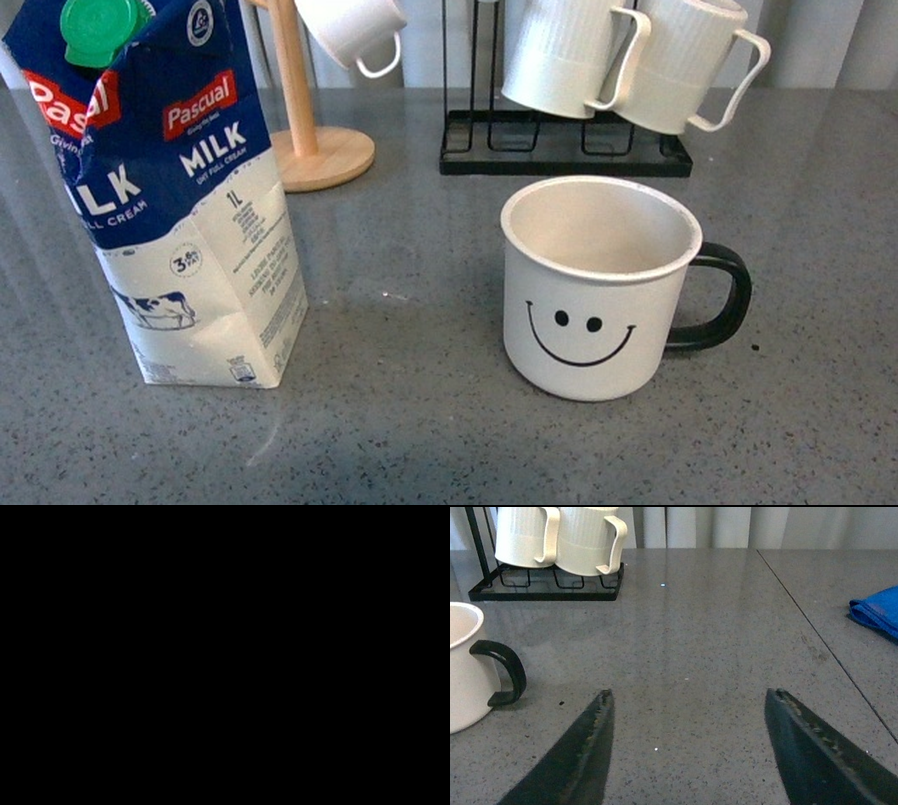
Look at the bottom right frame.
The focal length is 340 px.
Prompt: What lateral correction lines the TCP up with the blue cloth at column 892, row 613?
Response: Best guess: 281 mm right.

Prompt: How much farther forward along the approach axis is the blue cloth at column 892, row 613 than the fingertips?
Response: About 278 mm along the axis.

